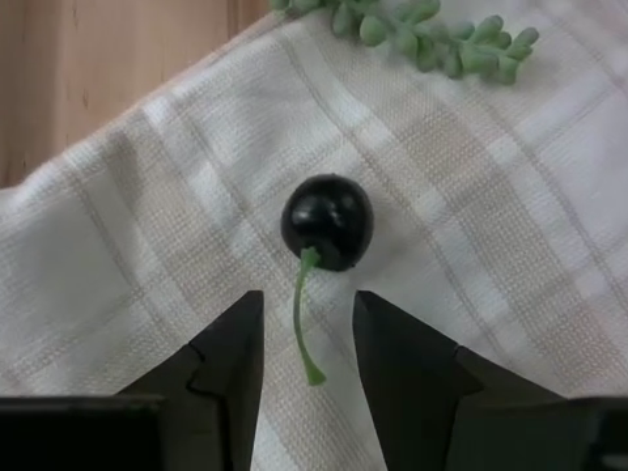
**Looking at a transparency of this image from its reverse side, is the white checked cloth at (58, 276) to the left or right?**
right

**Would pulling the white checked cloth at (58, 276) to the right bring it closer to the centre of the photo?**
yes

